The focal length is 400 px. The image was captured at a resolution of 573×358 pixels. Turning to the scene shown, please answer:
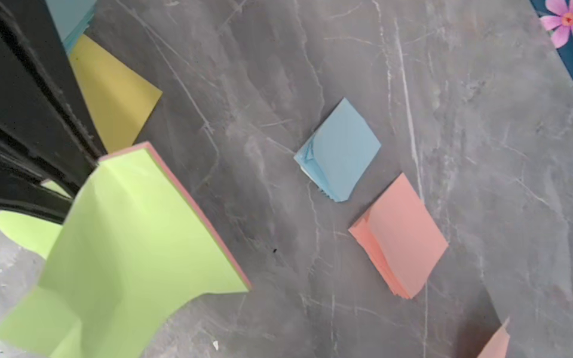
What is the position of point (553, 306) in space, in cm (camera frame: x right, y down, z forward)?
(25.6, 12.1, 44.8)

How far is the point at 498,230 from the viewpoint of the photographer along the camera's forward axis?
42.8 cm

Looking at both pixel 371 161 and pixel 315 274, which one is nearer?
pixel 315 274

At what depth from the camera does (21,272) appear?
8.65 inches

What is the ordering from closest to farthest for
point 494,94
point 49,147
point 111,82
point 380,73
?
point 49,147
point 111,82
point 380,73
point 494,94

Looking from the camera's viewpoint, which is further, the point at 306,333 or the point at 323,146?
the point at 323,146

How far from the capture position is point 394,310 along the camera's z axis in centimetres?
35.4

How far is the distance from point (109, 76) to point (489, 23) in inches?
15.15

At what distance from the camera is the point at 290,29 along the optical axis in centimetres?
34.9

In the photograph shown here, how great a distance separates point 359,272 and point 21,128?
0.950 ft

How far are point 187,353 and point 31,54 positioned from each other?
0.702 feet

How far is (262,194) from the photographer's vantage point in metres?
0.312

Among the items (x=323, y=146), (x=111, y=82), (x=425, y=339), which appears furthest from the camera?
(x=425, y=339)

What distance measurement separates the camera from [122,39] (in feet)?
0.911

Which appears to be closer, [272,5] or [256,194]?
[256,194]

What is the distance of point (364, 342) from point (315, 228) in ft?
0.313

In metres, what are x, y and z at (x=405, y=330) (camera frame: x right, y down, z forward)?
(0.097, 0.121, 0.356)

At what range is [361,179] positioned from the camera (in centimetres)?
36.0

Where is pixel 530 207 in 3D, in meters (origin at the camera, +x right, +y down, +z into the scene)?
(0.235, 0.031, 0.455)

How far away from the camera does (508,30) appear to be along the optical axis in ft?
1.575

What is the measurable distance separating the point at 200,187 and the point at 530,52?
0.390 metres

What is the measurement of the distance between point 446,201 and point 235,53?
0.228 metres

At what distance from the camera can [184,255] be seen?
5.64 inches
